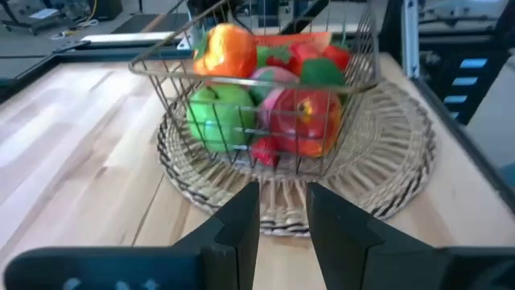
If you flipped this picture across its horizontal axis, on which side of the red apple at (310, 121) would the green apple at (221, 121) be: left or right?
Left.

From the camera's view, a person staring at the green apple at (221, 121) hears 'look at the red apple at (310, 121)'. Which way do they turn, right or left?
Right.

